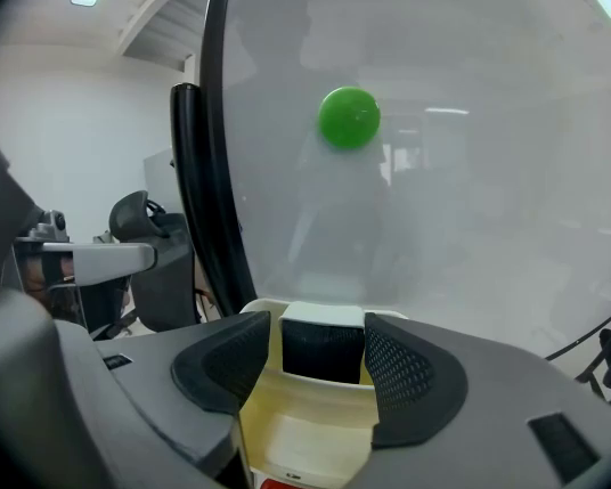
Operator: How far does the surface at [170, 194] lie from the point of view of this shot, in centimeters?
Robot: 158.7
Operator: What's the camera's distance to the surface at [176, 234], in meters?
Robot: 0.571
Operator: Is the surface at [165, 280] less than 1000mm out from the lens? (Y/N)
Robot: Y
